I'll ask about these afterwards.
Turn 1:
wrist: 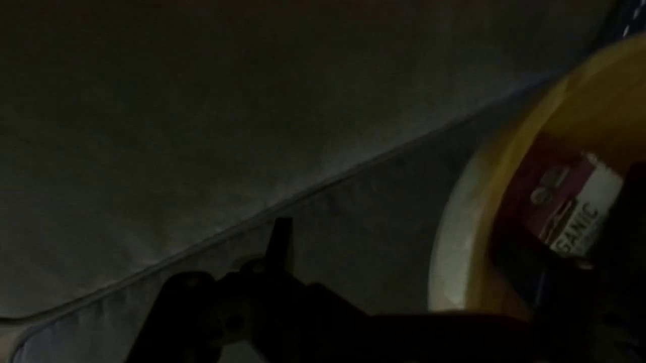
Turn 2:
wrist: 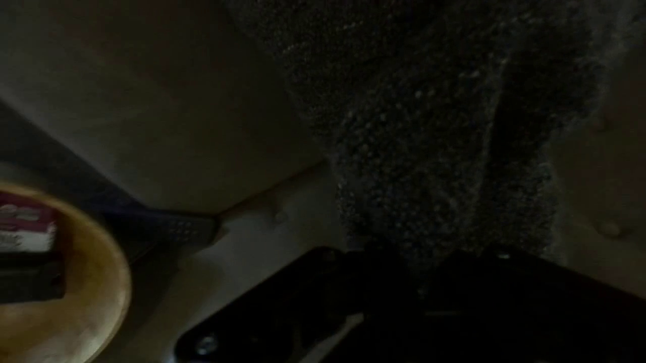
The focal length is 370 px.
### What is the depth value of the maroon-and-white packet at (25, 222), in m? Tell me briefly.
Estimated at 0.368 metres.

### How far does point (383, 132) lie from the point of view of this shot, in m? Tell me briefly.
Somewhere near 0.144 metres.

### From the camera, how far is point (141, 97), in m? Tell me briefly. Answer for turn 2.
Around 0.365 metres.

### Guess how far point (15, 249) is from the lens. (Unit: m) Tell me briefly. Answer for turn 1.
0.209 metres from the camera.

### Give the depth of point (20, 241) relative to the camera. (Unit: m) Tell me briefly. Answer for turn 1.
0.209 metres.

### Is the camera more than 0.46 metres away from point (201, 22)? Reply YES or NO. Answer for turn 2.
NO.

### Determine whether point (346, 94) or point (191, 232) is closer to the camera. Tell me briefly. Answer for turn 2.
That would be point (346, 94).

